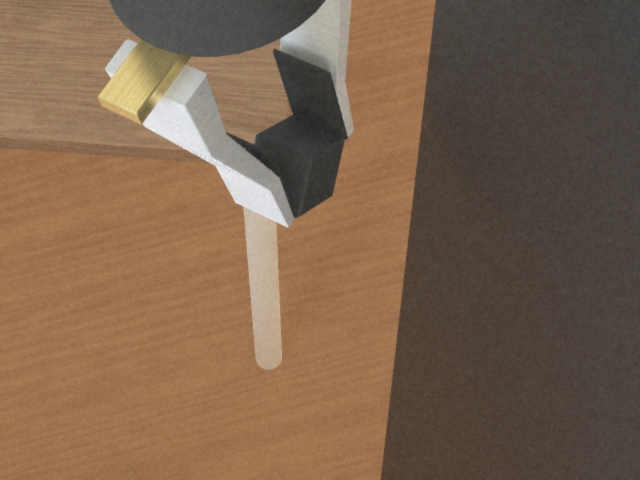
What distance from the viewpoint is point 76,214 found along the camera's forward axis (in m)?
1.765

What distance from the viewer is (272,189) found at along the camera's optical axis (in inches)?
20.92

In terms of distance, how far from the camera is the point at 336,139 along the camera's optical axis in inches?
22.21

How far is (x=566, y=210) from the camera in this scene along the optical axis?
40.5 centimetres

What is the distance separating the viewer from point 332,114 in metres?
0.557

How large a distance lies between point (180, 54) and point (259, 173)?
2.96 inches

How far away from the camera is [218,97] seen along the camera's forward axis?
129.3cm

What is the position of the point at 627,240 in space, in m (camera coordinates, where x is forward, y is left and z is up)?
(0.365, -0.070, 0.000)

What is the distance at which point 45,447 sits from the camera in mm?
1639

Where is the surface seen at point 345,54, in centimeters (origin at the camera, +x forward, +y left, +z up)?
(53.7, -0.9, 6.3)

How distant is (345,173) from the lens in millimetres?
1791

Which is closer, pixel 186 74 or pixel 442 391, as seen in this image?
pixel 186 74

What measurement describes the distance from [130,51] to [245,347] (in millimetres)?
1242

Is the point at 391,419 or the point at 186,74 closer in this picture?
the point at 186,74

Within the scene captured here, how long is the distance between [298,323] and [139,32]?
4.148 feet

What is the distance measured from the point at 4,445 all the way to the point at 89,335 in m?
0.147

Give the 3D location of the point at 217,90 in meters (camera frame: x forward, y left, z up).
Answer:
(1.296, 0.083, 0.122)

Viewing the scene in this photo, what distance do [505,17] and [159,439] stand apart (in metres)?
1.275

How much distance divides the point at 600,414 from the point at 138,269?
4.396ft

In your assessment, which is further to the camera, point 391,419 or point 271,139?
point 391,419

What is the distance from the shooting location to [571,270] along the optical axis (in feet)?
1.360

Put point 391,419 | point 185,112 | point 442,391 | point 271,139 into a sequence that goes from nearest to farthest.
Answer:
point 185,112 → point 271,139 → point 442,391 → point 391,419

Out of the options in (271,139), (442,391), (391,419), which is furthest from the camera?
(391,419)
